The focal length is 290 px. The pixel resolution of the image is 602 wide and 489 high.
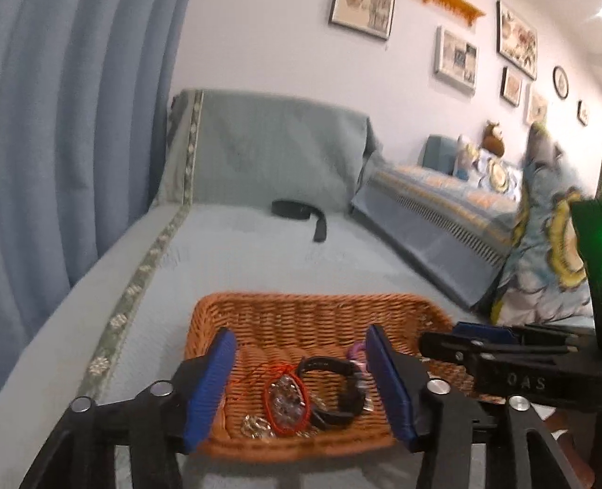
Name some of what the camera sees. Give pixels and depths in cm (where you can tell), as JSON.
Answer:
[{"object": "black strap", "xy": [302, 213], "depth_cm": 99.1}, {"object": "black band", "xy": [340, 391]}, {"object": "wicker basket", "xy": [283, 316], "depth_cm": 31.9}, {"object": "red cord bracelet", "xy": [285, 400]}]

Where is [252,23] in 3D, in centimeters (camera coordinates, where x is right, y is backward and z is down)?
(-21.0, -98.4, -97.6)

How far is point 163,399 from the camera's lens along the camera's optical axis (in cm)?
6.6

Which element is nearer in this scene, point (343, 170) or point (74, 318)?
point (74, 318)

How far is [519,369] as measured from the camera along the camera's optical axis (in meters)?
0.096

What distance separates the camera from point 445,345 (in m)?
0.162

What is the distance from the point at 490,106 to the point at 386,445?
188.5 cm

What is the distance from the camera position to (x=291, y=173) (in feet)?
3.516

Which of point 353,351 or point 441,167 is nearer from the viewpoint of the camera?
point 353,351

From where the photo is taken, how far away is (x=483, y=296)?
0.489 meters

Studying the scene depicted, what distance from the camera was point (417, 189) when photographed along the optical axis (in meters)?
0.816

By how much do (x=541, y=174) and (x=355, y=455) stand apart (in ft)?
1.674

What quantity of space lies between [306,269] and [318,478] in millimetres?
414

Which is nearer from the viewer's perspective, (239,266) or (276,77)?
(239,266)

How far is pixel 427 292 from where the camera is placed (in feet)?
1.837

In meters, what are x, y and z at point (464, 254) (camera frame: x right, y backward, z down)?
(0.362, -0.568, 0.019)

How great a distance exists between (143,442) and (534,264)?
0.544 meters

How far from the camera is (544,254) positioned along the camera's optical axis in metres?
0.361
